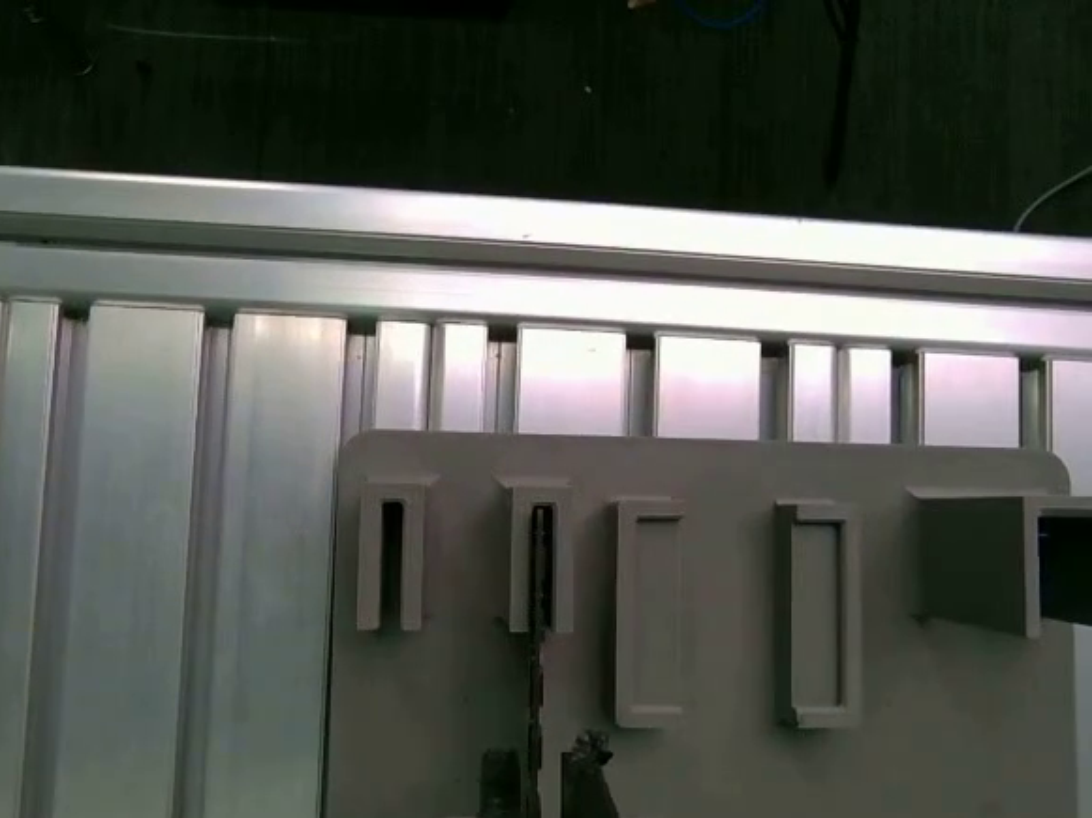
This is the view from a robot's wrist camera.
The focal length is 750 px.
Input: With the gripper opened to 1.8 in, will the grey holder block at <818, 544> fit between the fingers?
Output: Yes
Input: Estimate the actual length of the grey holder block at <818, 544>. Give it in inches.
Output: 2.3 in
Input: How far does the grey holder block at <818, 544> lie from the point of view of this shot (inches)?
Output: 7.7 in
